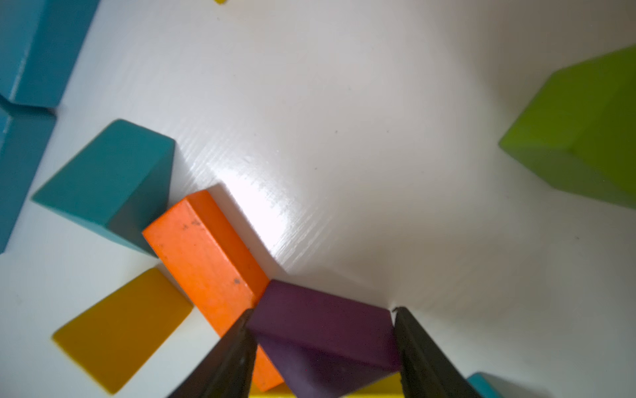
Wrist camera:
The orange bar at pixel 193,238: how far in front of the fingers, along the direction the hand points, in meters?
The forward offset of the orange bar at pixel 193,238 from the gripper's fingertips along the approach axis is 0.013 meters.

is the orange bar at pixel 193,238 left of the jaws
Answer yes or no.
yes

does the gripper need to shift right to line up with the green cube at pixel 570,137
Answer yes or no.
yes

